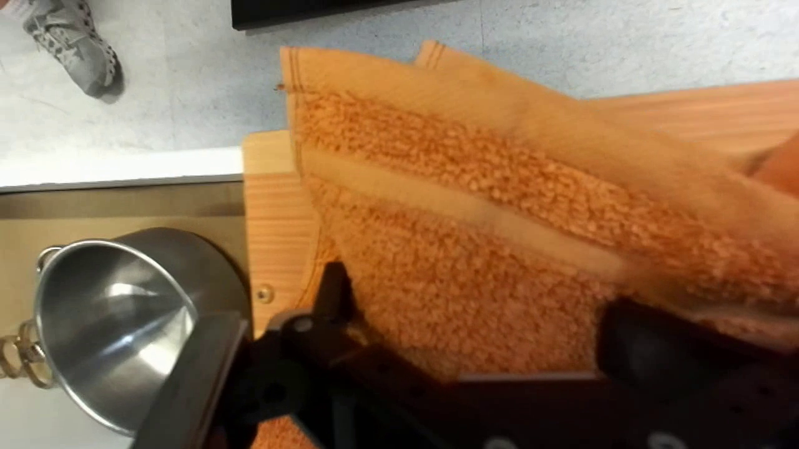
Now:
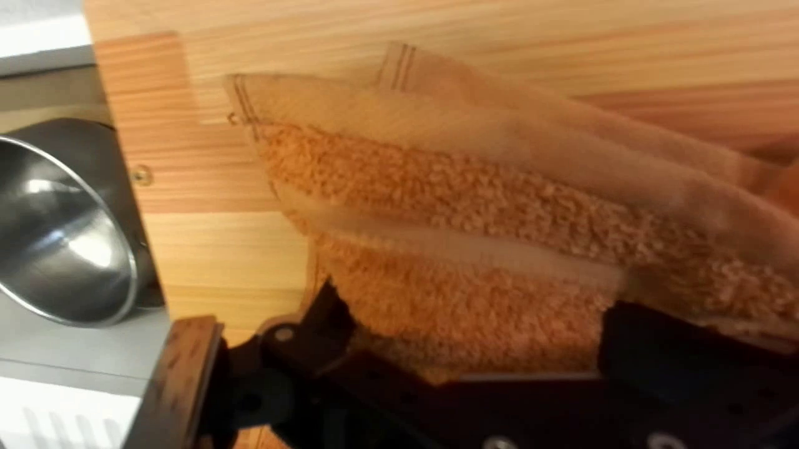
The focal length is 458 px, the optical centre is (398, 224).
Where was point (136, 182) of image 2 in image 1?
[257, 300]
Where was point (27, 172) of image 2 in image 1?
[114, 276]
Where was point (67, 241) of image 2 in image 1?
[137, 347]
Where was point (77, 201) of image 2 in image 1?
[152, 306]
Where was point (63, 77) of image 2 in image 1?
[166, 192]
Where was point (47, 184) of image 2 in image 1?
[128, 288]
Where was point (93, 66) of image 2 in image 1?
[198, 184]
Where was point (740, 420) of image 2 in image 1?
on the gripper
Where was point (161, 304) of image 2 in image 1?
hidden
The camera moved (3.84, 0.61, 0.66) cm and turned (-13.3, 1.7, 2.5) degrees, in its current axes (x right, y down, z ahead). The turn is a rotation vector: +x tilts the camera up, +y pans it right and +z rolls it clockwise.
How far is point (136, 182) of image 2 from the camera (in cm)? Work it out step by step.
Same point in image 1: (257, 300)
Lens distortion: small
Corrected for the turn = (257, 300) rotated by (13.3, -1.7, -2.5) degrees = (245, 200)
Shift in x = 245 - 136 = 109 px
Pixels from centre = 245 - 398 = -153 px
Depth = (focal length * move right - pixels from centre * move ahead) / shift = (458 * 3.84 - (-153) * 0.66) / 109 = (1758.72 - (-100.98)) / 109 = 1859.7 / 109 = 17.1 cm
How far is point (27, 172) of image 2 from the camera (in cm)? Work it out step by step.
Same point in image 1: (114, 276)
Lens distortion: small
Corrected for the turn = (114, 276) rotated by (13.3, -1.7, -2.5) degrees = (96, 182)
Shift in x = 96 - 27 = 69 px
Pixels from centre = 96 - 398 = -302 px
Depth = (focal length * move right - pixels from centre * move ahead) / shift = (458 * 3.84 - (-302) * 0.66) / 69 = (1758.72 - (-199.32)) / 69 = 1958.04 / 69 = 28.4 cm
